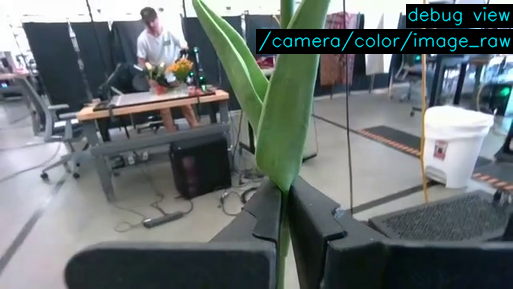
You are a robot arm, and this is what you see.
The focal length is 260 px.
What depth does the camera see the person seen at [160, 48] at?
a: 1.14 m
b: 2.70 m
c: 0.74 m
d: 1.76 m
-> b
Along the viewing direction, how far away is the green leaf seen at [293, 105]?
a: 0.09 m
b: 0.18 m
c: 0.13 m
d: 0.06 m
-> a
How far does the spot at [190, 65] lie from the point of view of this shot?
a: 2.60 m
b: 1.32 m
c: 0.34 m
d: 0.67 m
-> a
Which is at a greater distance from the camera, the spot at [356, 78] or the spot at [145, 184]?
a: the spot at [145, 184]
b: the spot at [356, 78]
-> b
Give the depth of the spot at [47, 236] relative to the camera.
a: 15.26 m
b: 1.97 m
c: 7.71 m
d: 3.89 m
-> b
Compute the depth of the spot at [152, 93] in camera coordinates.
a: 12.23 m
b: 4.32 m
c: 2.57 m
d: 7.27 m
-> c
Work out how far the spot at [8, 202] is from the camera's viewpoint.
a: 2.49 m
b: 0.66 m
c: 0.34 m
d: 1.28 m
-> a
